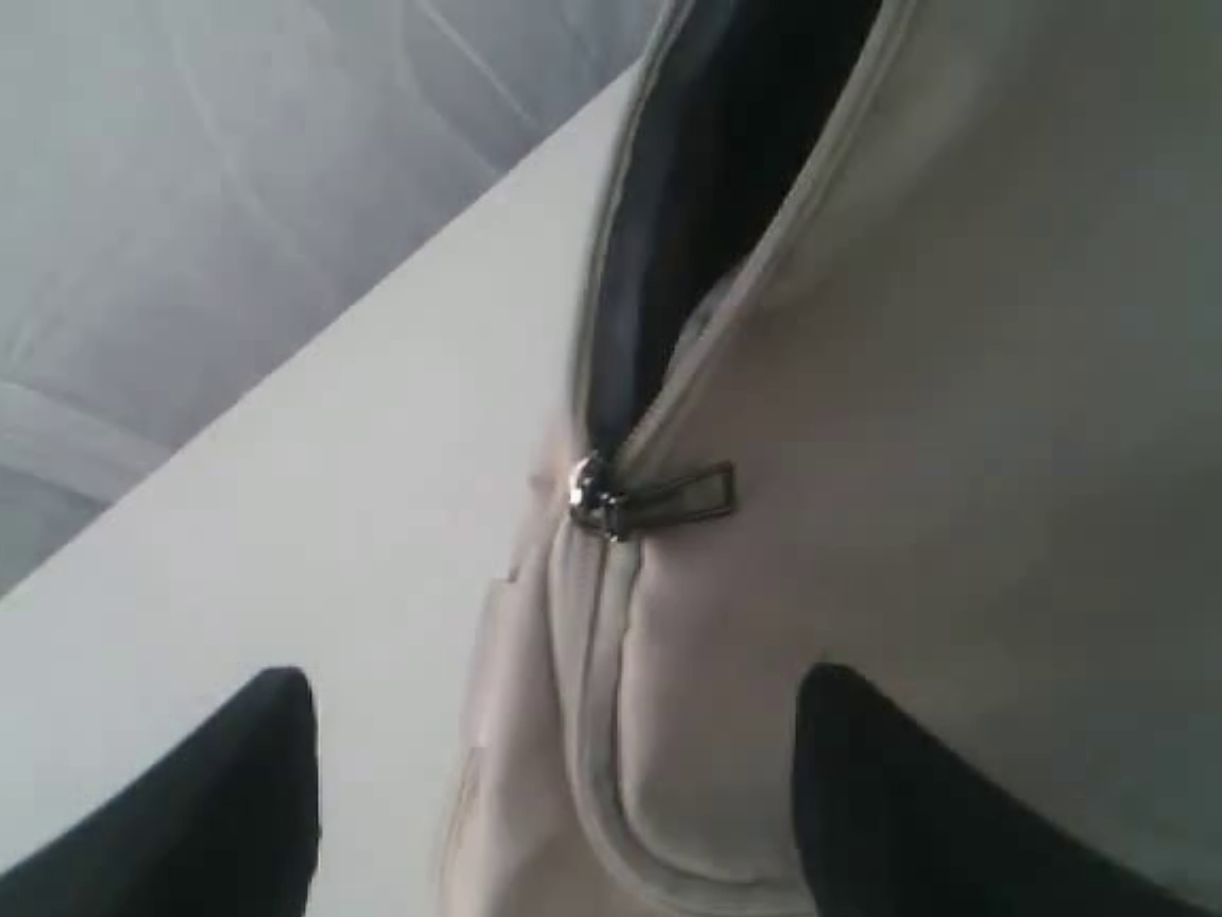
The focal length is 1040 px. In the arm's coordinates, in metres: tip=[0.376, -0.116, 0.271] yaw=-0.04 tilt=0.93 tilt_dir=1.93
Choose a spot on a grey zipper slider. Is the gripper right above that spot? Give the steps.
Grey zipper slider: pixel (612, 510)
Going straight down, the gripper lands at: (937, 906)
Gap right in the picture ≈ -0.019 m
Gap up in the picture ≈ 0.058 m
Picture right, in the arm's axes = (cos(yaw), sin(yaw)) = (cos(-0.04), sin(-0.04)) = (0.999, -0.040)
Picture up, in the arm's axes = (-sin(yaw), cos(yaw)) = (0.040, 0.999)
Move = gap right × picture right + gap up × picture up = -0.019 × (0.999, -0.040) + 0.058 × (0.040, 0.999) = (-0.017, 0.059) m
New position = tip + move = (0.376, -0.116) + (-0.017, 0.059) = (0.359, -0.057) m
Length of the move = √((-0.017)² + 0.059²) = 0.061 m
Lined up (within 0.02 m)? 0.061 ≥ 0.02, so no
